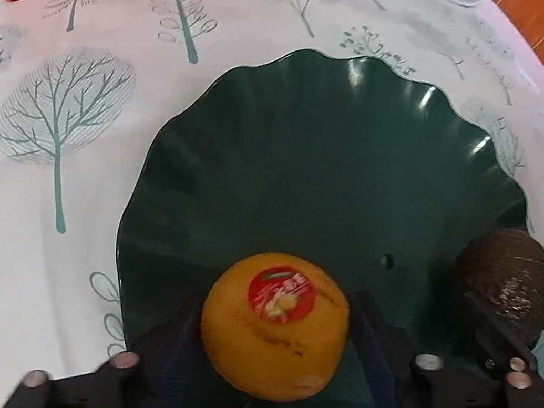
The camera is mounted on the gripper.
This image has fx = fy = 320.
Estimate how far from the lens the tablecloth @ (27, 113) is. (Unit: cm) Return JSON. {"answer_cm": 14.7}
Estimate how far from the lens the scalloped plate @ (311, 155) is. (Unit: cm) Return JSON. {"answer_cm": 16.5}
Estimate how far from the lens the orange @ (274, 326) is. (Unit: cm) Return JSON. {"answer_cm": 8.7}
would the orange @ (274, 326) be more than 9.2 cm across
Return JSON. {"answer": false}
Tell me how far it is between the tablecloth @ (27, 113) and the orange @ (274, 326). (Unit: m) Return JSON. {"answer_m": 0.186}
